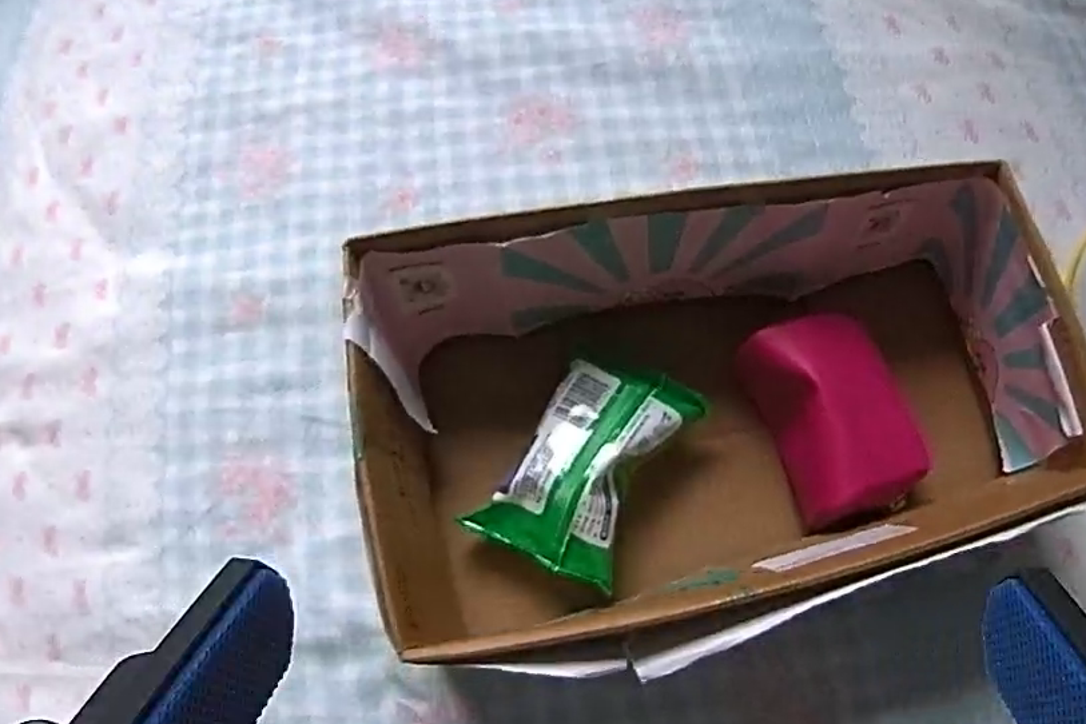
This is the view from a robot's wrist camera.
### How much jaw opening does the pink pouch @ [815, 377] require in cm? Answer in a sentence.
It's about 6.5 cm across.

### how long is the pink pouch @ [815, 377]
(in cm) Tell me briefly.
9.9 cm or so.

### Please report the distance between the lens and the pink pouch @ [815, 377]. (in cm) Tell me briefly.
37.7 cm from the camera.

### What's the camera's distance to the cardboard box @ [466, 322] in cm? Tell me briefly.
Somewhere near 40.1 cm.

